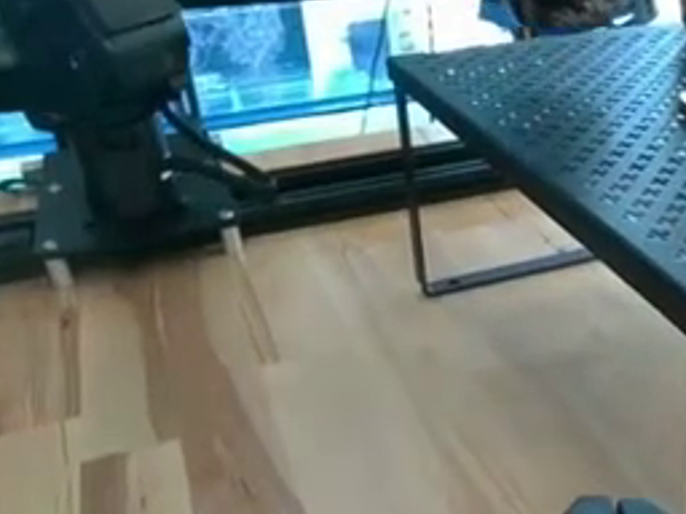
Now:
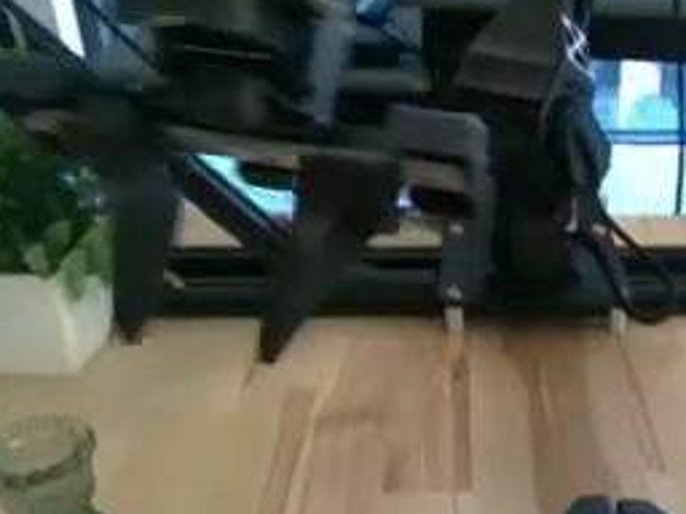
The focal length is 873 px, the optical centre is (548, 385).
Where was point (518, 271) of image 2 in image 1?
[117, 214]
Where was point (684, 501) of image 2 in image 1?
[295, 379]
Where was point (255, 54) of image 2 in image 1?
moved
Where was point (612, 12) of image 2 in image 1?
out of view
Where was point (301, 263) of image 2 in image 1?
moved
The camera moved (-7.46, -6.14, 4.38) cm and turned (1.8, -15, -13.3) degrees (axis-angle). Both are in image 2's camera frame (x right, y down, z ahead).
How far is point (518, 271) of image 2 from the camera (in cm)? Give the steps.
In image 1: (117, 214)
Lens distortion: small
Without the rotation = (117, 214) rotated by (-1.8, 15, 13.3) degrees = (416, 194)
Parallax in x = 416 - 518 = -102 px
Pixels from centre = 416 - 548 = -132 px
Depth = (focal length · move right - pixels from centre · move ahead) / parallax = (873 · (-7.46) - (-132) · 4.38) / (-102) = (-6512.58 - (-578.16)) / (-102) = -5934.42 / (-102) = 58.2 cm
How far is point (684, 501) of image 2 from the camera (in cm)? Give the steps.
In image 1: (295, 379)
Lens distortion: small
Without the rotation = (295, 379) rotated by (-1.8, 15, 13.3) degrees = (533, 376)
Parallax in x = 533 - 684 = -151 px
Pixels from centre = 533 - 548 = -15 px
Depth = (focal length · move right - pixels from centre · move ahead) / parallax = (873 · (-7.46) - (-15) · 4.38) / (-151) = (-6512.58 - (-65.7)) / (-151) = -6446.88 / (-151) = 42.7 cm
